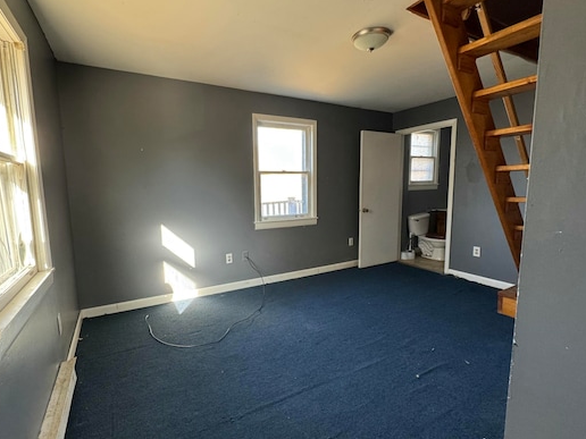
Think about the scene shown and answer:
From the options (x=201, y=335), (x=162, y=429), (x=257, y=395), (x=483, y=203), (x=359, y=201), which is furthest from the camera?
(x=359, y=201)

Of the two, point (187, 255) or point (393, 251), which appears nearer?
point (187, 255)

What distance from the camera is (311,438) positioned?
1.47 meters

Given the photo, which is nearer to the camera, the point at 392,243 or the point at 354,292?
the point at 354,292

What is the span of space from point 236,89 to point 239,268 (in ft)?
6.71

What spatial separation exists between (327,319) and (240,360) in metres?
0.96

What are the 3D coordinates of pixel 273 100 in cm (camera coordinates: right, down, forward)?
(-25, -143, 359)

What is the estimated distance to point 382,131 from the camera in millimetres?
4645

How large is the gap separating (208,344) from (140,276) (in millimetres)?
1165

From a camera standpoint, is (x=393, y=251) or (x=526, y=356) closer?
(x=526, y=356)

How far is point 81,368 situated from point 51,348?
1.73ft

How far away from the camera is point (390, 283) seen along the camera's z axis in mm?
3795

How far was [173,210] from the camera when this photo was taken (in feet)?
10.0

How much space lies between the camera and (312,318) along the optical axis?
2783mm

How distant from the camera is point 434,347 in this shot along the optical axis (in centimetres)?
231

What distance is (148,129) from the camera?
2869 mm

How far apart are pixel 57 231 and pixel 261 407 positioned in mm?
1798

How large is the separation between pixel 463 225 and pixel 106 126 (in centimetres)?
419

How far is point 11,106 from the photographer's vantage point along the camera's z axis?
1439 mm

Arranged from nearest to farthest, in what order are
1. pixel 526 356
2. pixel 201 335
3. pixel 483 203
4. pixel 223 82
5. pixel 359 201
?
pixel 526 356 < pixel 201 335 < pixel 223 82 < pixel 483 203 < pixel 359 201

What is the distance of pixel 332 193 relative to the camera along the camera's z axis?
4.23 meters

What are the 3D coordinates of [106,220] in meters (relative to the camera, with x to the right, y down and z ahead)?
(-1.79, 0.01, 2.75)

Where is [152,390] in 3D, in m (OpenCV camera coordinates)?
(-0.86, 1.05, 1.77)
